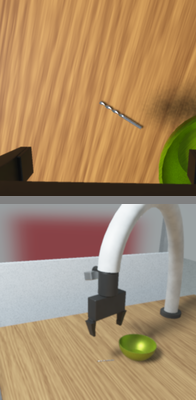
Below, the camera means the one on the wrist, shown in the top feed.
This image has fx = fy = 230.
Which gripper-frame move puts the fingers right at the drill bit (centimetres)? Round it.
Answer: 0cm right, 0cm up and 11cm forward
